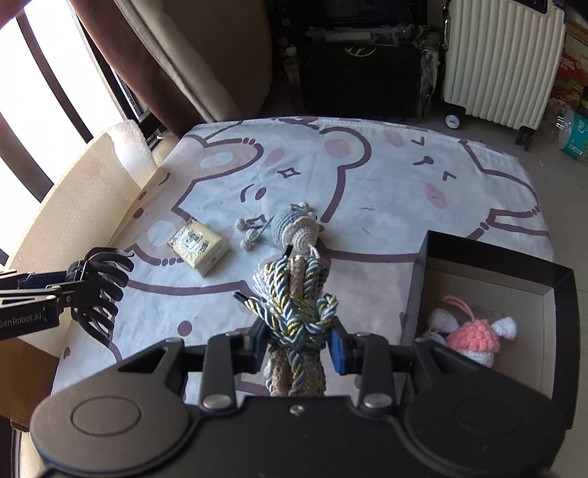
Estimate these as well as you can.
Prompt: camera to pixel (175, 177) distance pls
Response: 18.2 inches

Prompt: How far from the camera would you say pixel (404, 236) is?
Response: 12.6 inches

Prompt: Say the depth of pixel (379, 66).
Response: 22.6 inches

Prompt: What's the extra depth of pixel (409, 84) beyond pixel (221, 101)?
Response: 3.8 inches

Prompt: Give the depth of pixel (307, 64) relative to the camera.
Response: 24.7 inches

Prompt: Along the viewing direction, how far away is pixel (69, 279)?
Response: 6.8 inches

Prompt: How far from pixel (409, 84) is pixel (221, 101)?
Response: 19.4 inches

Prompt: How far is pixel (404, 236) away from pixel (307, 64)?
Response: 23.8 inches

